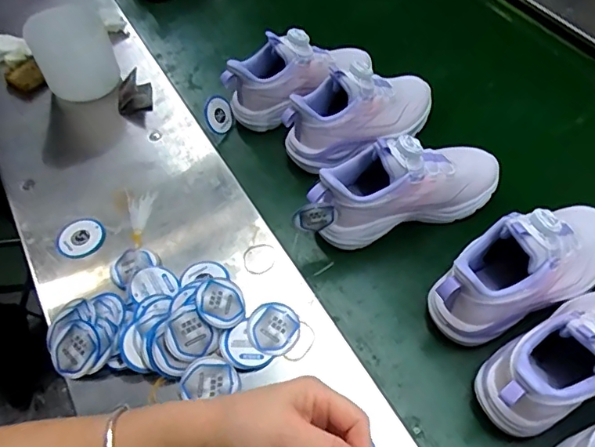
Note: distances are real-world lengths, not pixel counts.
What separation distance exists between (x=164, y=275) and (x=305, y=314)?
145mm

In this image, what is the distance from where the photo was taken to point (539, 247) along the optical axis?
1.418ft

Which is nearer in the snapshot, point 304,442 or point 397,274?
point 304,442

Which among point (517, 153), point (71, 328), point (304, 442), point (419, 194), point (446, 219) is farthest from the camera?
point (517, 153)

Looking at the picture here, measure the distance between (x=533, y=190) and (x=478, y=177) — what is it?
0.321ft

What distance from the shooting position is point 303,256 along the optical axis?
567 mm

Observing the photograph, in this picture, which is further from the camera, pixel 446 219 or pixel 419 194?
pixel 446 219

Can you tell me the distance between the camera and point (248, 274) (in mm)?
518

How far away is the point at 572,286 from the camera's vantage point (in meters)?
0.481

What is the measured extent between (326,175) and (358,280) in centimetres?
12.6

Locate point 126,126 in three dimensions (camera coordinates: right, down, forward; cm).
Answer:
(-22.0, -12.4, 65.4)

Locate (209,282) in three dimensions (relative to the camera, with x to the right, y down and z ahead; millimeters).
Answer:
(-83, 56, 478)

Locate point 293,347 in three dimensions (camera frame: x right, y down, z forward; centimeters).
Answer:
(-0.4, 11.5, 46.6)

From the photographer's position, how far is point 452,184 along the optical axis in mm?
535

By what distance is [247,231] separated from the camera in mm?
543

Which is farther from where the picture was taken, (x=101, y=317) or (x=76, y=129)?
(x=76, y=129)

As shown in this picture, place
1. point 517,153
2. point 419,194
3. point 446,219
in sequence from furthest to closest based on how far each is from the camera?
point 517,153 > point 446,219 > point 419,194

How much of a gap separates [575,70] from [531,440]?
1.740 feet

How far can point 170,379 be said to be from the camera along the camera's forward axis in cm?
44.7

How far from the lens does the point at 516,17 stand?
780 mm

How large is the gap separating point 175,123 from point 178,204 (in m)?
0.128

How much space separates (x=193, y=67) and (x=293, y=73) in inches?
7.29

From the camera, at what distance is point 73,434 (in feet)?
1.120
